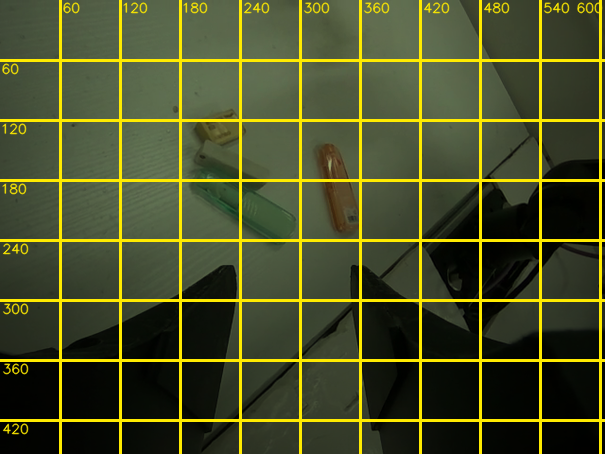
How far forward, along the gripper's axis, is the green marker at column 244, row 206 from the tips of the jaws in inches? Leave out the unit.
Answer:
4.3
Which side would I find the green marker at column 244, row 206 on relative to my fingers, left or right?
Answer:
left
